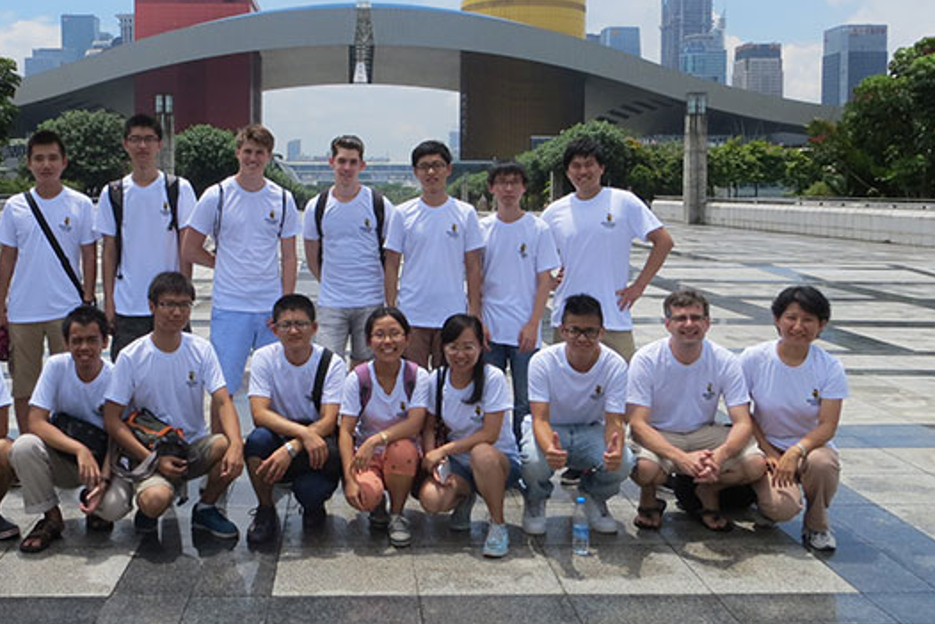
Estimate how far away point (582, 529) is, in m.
3.655
